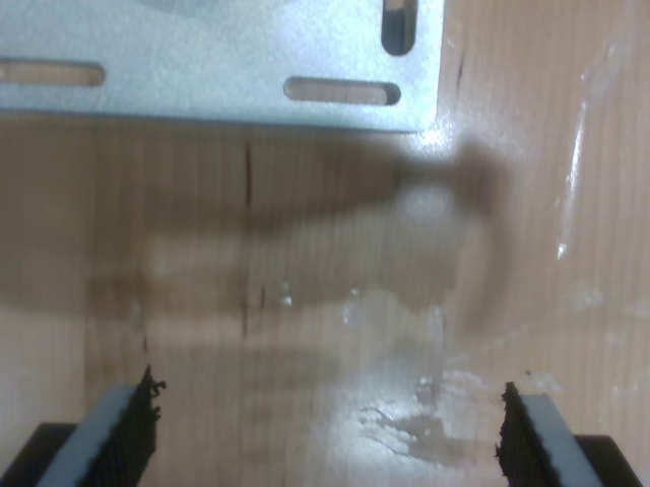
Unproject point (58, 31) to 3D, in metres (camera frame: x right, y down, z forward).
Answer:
(-0.068, -0.052, 0.155)

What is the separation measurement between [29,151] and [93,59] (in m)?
0.030

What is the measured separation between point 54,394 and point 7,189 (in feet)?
0.187

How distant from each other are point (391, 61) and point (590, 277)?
0.084 meters

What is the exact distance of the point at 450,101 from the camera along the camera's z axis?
0.551 ft

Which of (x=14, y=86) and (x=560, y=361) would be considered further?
(x=560, y=361)

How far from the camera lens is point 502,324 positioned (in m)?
0.180

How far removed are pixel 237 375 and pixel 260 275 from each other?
30mm

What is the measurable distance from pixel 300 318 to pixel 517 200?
69mm

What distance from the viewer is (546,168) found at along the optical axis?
0.174 m

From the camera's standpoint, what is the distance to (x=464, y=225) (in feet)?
0.571

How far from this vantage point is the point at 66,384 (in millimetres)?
171

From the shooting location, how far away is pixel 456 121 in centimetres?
16.9

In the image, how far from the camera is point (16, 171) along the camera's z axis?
0.162 meters

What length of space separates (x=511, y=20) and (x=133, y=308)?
0.128 metres

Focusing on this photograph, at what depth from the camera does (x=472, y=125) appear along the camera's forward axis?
0.170 meters

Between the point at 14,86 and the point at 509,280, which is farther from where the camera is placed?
the point at 509,280

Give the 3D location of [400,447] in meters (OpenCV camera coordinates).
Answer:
(0.020, 0.061, 0.183)

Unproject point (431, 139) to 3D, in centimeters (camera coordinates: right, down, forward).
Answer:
(2.7, -2.8, 16.9)

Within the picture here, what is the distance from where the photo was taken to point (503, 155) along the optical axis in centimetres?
17.2
